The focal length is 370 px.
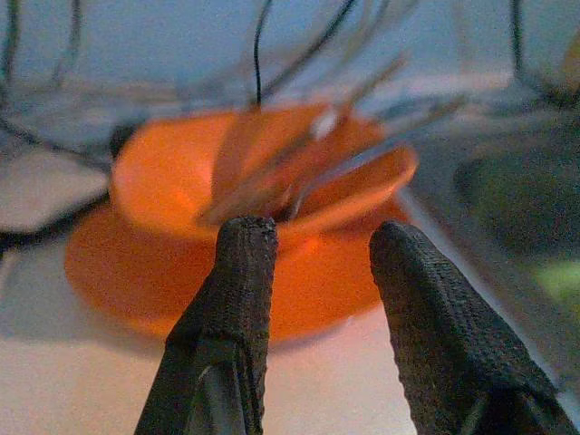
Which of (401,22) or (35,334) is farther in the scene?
(401,22)

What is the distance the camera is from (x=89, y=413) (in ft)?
0.553

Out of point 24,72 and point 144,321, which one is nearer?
point 144,321

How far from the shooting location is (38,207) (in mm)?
316

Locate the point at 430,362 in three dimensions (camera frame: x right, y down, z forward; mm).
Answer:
(25, 26, 65)

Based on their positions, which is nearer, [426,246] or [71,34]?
[426,246]

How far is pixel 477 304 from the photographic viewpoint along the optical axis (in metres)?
0.066

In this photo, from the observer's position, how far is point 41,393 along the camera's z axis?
17.7 cm

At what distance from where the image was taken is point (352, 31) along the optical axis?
36.8 cm

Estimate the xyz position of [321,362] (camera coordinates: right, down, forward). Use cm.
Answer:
(1.5, 7.3, 18.3)

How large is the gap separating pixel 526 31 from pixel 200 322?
0.479m

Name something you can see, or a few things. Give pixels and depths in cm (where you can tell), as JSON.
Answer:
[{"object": "orange plate", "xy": [117, 272]}, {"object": "orange bowl", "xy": [182, 172], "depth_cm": 27.2}]

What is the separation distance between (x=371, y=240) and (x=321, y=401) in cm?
10.1

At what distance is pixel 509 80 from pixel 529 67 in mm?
24

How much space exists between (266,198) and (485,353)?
0.740ft

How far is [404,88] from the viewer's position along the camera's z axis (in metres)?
0.423

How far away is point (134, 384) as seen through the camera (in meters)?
0.180

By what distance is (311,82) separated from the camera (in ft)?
1.312
